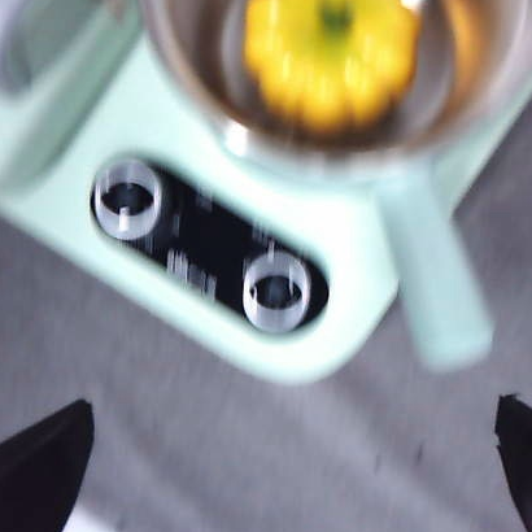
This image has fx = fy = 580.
**Question:** Should the gripper go up or down in the onboard camera view so it's aimed squarely at the yellow pumpkin at pixel [332, 43]?
**Answer:** up

**Question:** gripper has to go right for the yellow pumpkin at pixel [332, 43]? Reply YES or NO.
**Answer:** YES

**Question:** Suppose you drive the end effector forward by 34 cm. Would you still come up short of the yellow pumpkin at pixel [332, 43]? Reply YES or NO.
**Answer:** NO

